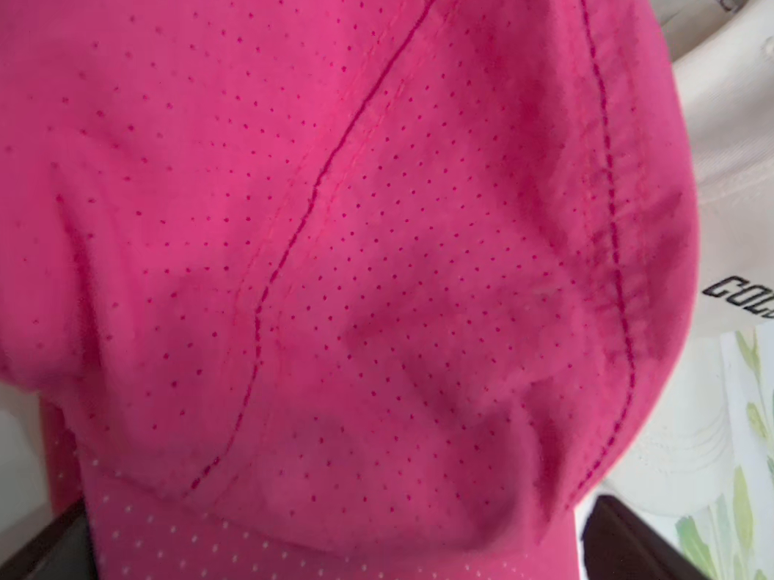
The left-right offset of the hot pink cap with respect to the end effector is 18 mm to the left.
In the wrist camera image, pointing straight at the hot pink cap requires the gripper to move up.
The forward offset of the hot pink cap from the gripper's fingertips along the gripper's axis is 15 mm.
